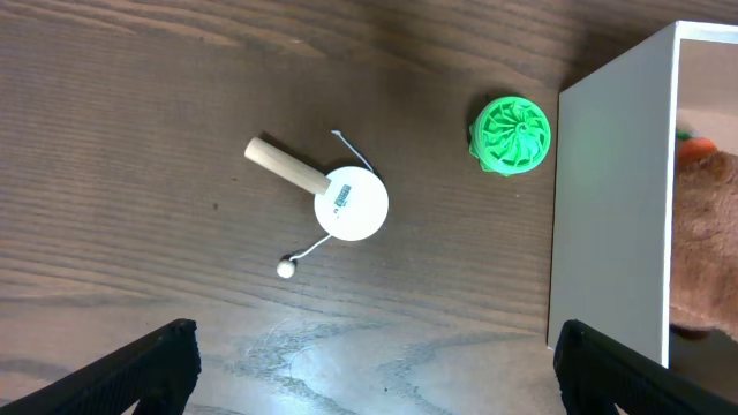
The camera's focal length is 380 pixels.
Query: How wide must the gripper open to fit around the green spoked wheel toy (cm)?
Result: 5.2 centimeters.
